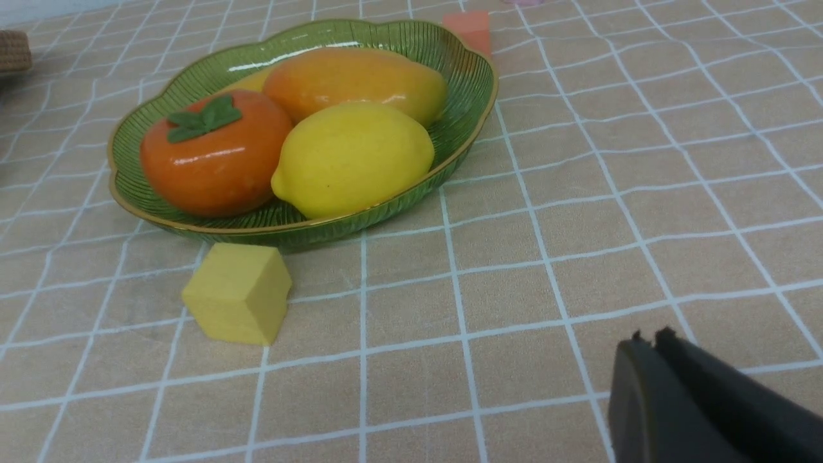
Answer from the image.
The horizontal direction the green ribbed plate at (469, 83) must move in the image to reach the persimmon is left.
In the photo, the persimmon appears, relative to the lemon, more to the left.
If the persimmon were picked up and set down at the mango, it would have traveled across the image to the right.
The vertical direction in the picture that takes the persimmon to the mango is up.
